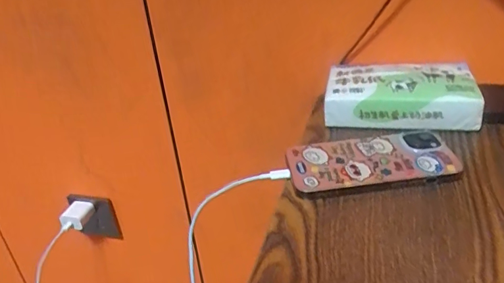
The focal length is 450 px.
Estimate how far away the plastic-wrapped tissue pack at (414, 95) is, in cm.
43.8
